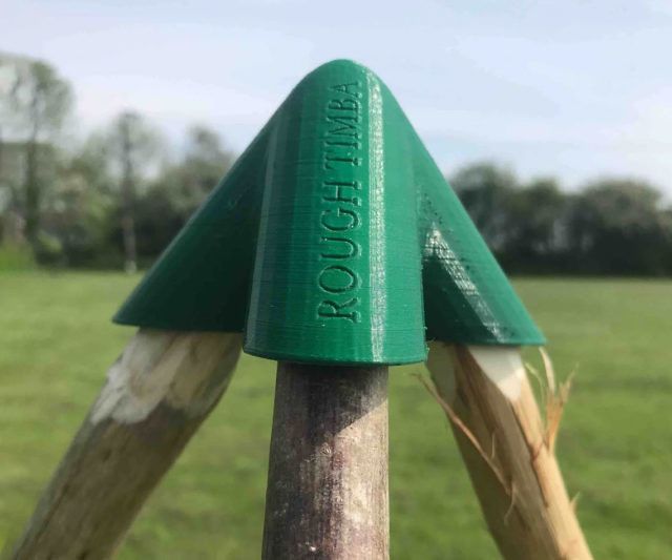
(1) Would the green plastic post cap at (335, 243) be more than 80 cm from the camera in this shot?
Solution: no
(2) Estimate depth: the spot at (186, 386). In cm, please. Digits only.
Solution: 37.7
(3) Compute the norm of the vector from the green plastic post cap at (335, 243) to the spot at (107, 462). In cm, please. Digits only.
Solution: 11.3
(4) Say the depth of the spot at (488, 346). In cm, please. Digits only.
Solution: 37.5
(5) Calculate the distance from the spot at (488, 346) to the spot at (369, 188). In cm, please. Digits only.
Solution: 7.6
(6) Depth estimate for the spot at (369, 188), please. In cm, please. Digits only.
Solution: 33.3
